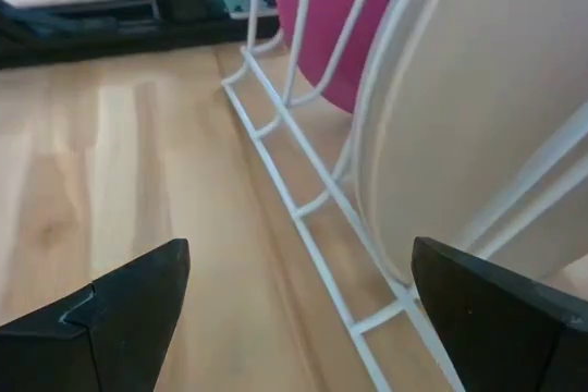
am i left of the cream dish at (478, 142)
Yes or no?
Yes

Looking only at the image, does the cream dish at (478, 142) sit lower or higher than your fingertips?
The cream dish at (478, 142) is higher in the image.

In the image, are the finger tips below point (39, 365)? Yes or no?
No.

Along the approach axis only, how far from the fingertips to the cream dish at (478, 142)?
1.2 cm in the pointing direction.

